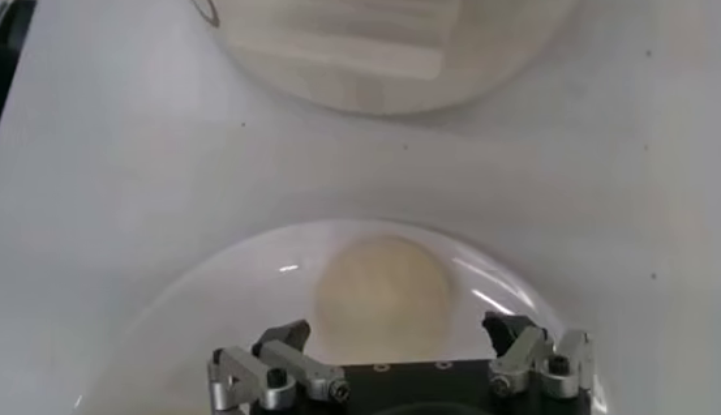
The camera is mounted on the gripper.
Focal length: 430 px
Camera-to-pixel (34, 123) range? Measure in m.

0.283 m

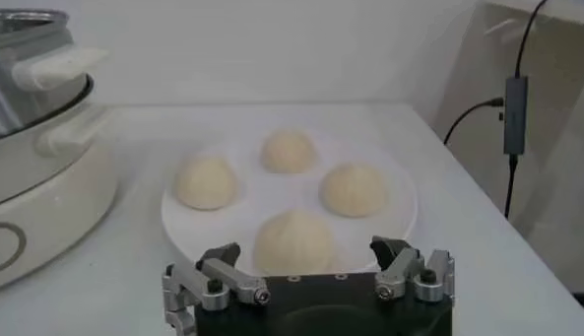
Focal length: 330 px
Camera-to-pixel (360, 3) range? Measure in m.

0.592 m

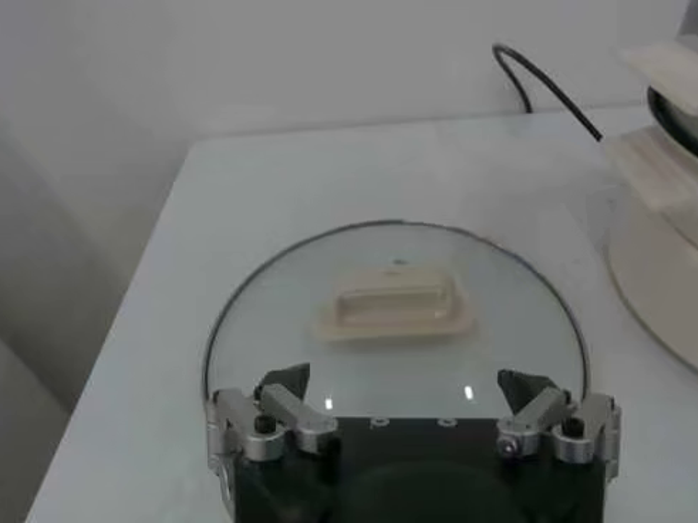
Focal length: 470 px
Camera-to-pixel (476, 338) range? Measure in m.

0.347 m

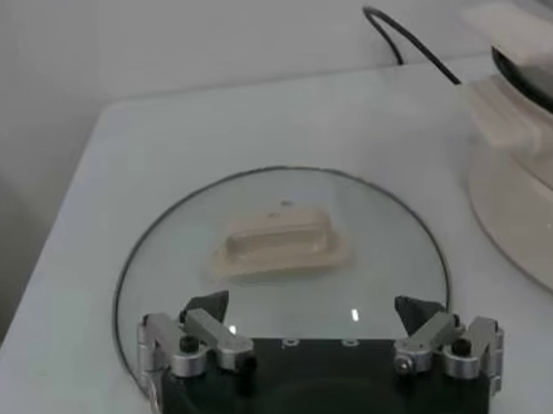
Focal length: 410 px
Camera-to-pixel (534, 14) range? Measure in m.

0.252 m

